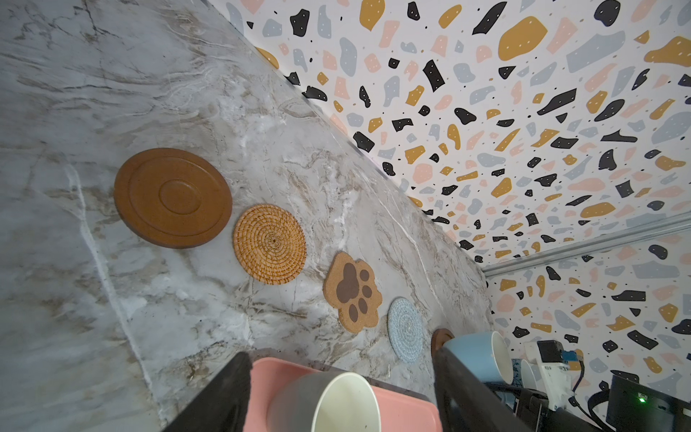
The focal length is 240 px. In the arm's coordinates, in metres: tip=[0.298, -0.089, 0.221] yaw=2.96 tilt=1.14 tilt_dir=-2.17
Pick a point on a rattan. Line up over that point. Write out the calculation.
Rattan: at (270, 246)
Where the gripper would land: (191, 374)
Offset right in the picture ≈ 0.057 m
Offset up in the picture ≈ 0.140 m
Picture right, in the arm's axes = (cos(yaw), sin(yaw)) = (cos(2.96), sin(2.96)) = (-0.984, 0.181)
Picture up, in the arm's axes = (-sin(yaw), cos(yaw)) = (-0.181, -0.984)
Move = offset right × picture right + offset up × picture up = 0.057 × (-0.984, 0.181) + 0.140 × (-0.181, -0.984) = (-0.081, -0.127) m
Goal = tip + move = (0.298, -0.089) + (-0.081, -0.127) = (0.217, -0.216) m
Distance to move = √((-0.081)² + (-0.127)²) = 0.151 m
Lined up already (within 0.02 m)? 0.151 ≥ 0.02, so no
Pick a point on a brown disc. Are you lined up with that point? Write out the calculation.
Brown disc: at (174, 200)
Where the gripper would land: (191, 374)
Offset right in the picture ≈ -0.060 m
Offset up in the picture ≈ 0.156 m
Picture right, in the arm's axes = (cos(yaw), sin(yaw)) = (cos(2.96), sin(2.96)) = (-0.984, 0.181)
Picture up, in the arm's axes = (-sin(yaw), cos(yaw)) = (-0.181, -0.984)
Move = offset right × picture right + offset up × picture up = -0.060 × (-0.984, 0.181) + 0.156 × (-0.181, -0.984) = (0.031, -0.164) m
Goal = tip + move = (0.298, -0.089) + (0.031, -0.164) = (0.329, -0.253) m
Distance to move = √(0.031² + (-0.164)²) = 0.167 m
Lined up (within 0.02 m)? 0.167 ≥ 0.02, so no
